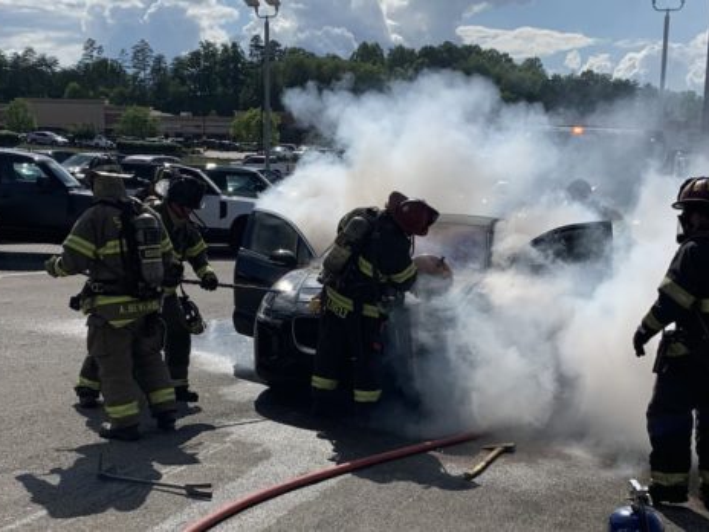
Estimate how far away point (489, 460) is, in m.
5.46
